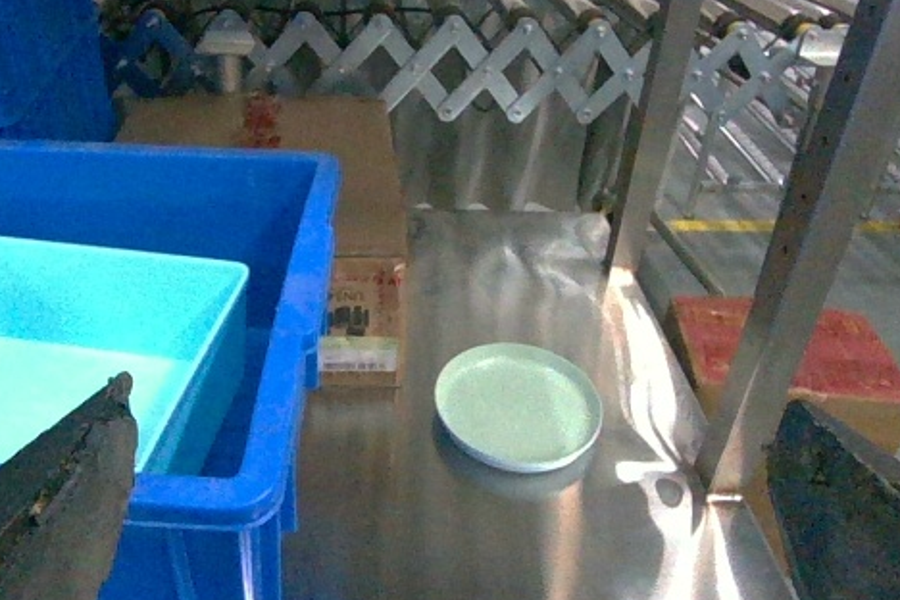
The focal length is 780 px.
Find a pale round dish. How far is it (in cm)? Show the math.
Location: (520, 408)
Edge pixels: (436, 396), (601, 420)
Apparent span = √((601 − 436)² + (420 − 396)²) = 167 px
True span ≈ 18.1 cm
Depth = focal length × true span ÷ apparent span = 780 × 18.1 ÷ 167 = 84.5 cm
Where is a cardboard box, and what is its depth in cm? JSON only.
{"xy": [345, 127], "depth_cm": 108.9}
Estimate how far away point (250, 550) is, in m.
0.364
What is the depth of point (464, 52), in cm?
118.4
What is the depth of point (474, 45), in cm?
118.2
